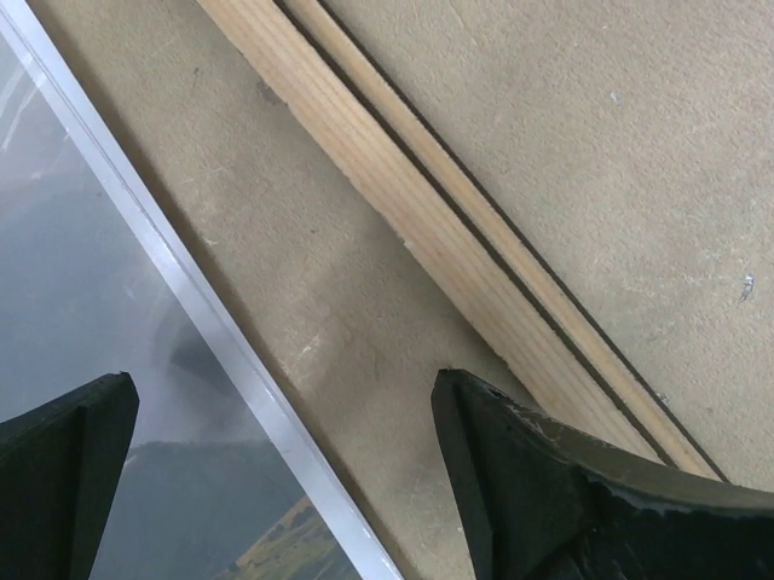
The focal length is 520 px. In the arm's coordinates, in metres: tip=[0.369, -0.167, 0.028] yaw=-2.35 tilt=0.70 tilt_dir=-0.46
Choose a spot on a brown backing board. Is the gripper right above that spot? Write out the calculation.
Brown backing board: at (514, 302)
Spot straight below the gripper: (298, 369)
Error right in the image ≈ 0.060 m
Error up in the image ≈ 0.024 m
Image right, in the arm's axes = (cos(yaw), sin(yaw)) = (cos(-2.35), sin(-2.35)) = (-0.703, -0.711)
Image up, in the arm's axes = (-sin(yaw), cos(yaw)) = (0.711, -0.703)
Move = error right × image right + error up × image up = 0.060 × (-0.703, -0.711) + 0.024 × (0.711, -0.703) = (-0.025, -0.060) m
New position = tip + move = (0.369, -0.167) + (-0.025, -0.060) = (0.344, -0.227) m
Length of the move = √((-0.025)² + (-0.060)²) = 0.065 m
Lined up (within 0.02 m)? 0.065 ≥ 0.02, so no
